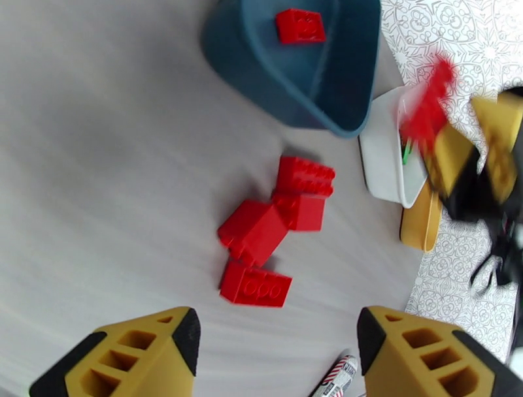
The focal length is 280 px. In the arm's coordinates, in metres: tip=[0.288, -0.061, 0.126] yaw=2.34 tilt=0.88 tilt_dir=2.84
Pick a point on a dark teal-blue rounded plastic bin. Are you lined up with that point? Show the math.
Dark teal-blue rounded plastic bin: pixel (314, 84)
Going straight down, the gripper lands at: (146, 252)
Offset right in the image ~ 0.178 m
Offset up in the image ~ 0.145 m
Image right, in the arm's axes = (cos(yaw), sin(yaw)) = (cos(2.34), sin(2.34)) = (-0.696, 0.718)
Image up, in the arm's axes = (-sin(yaw), cos(yaw)) = (-0.718, -0.696)
Move = offset right * image right + offset up * image up = 0.178 * (-0.696, 0.718) + 0.145 * (-0.718, -0.696) = (-0.228, 0.027) m
New position = tip + move = (0.288, -0.061) + (-0.228, 0.027) = (0.060, -0.034) m
Length of the move = sqrt((-0.228)**2 + 0.027**2) = 0.230 m
Lined up (within 0.02 m)? 0.230 >= 0.02, so no
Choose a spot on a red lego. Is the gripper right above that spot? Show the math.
Red lego: pixel (298, 25)
Going straight down, the gripper lands at: (146, 252)
Offset right in the image ~ 0.123 m
Offset up in the image ~ 0.189 m
Image right, in the arm's axes = (cos(yaw), sin(yaw)) = (cos(2.34), sin(2.34)) = (-0.696, 0.718)
Image up, in the arm's axes = (-sin(yaw), cos(yaw)) = (-0.718, -0.696)
Move = offset right * image right + offset up * image up = 0.123 * (-0.696, 0.718) + 0.189 * (-0.718, -0.696) = (-0.221, -0.043) m
New position = tip + move = (0.288, -0.061) + (-0.221, -0.043) = (0.067, -0.104) m
Length of the move = sqrt((-0.221)**2 + (-0.043)**2) = 0.225 m
Lined up (within 0.02 m)? 0.225 >= 0.02, so no
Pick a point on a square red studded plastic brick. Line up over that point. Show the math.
Square red studded plastic brick: pixel (253, 232)
Going straight down, the gripper lands at: (146, 252)
Offset right in the image ~ 0.070 m
Offset up in the image ~ 0.009 m
Image right, in the arm's axes = (cos(yaw), sin(yaw)) = (cos(2.34), sin(2.34)) = (-0.696, 0.718)
Image up, in the arm's axes = (-sin(yaw), cos(yaw)) = (-0.718, -0.696)
Move = offset right * image right + offset up * image up = 0.070 * (-0.696, 0.718) + 0.009 * (-0.718, -0.696) = (-0.055, 0.044) m
New position = tip + move = (0.288, -0.061) + (-0.055, 0.044) = (0.233, -0.017) m
Length of the move = sqrt((-0.055)**2 + 0.044**2) = 0.070 m
Lined up already (within 0.02 m)? 0.070 >= 0.02, so no
